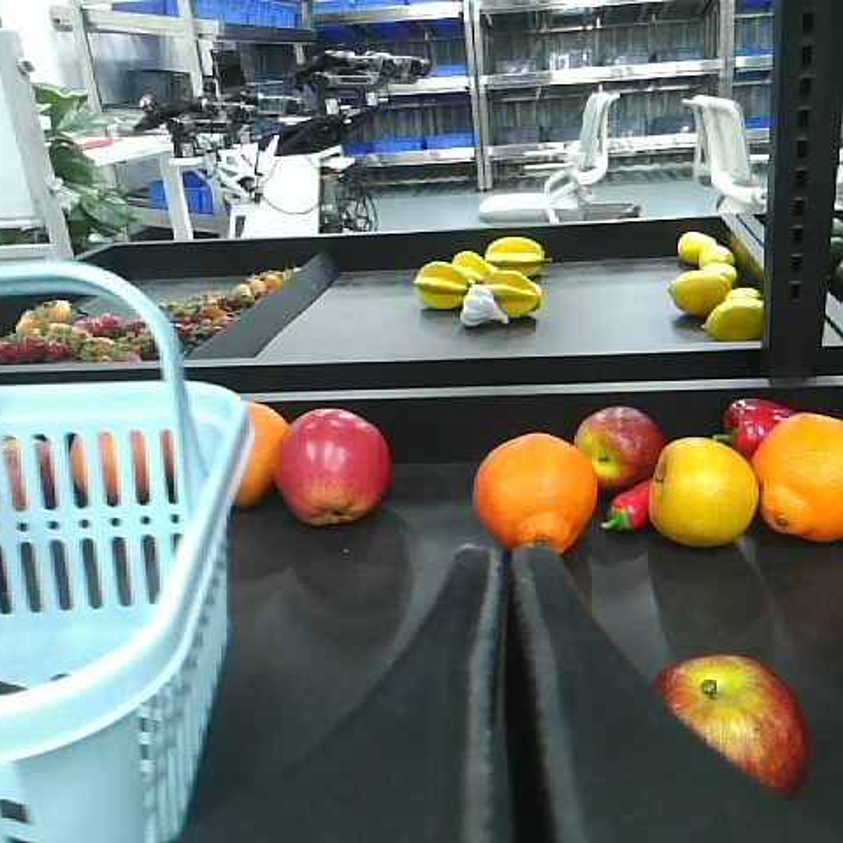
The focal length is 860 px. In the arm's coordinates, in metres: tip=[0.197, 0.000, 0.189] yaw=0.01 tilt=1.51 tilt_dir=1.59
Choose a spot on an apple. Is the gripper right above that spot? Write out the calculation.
Apple: pixel (734, 717)
Going straight down, the gripper lands: below the picture
Error right in the picture ≈ 0.094 m
Error up in the picture ≈ 0.206 m
Picture right, in the arm's axes = (cos(yaw), sin(yaw)) = (cos(0.01), sin(0.01)) = (1.000, 0.010)
Picture up, in the arm's axes = (-sin(yaw), cos(yaw)) = (-0.010, 1.000)
Move = error right × picture right + error up × picture up = 0.094 × (1.000, 0.010) + 0.206 × (-0.010, 1.000) = (0.092, 0.207) m
Target = tip + move = (0.197, 0.000) + (0.092, 0.207) = (0.289, 0.207) m
Distance to move = √(0.092² + 0.207²) = 0.227 m
Lined up (within 0.02 m)? 0.227 ≥ 0.02, so no
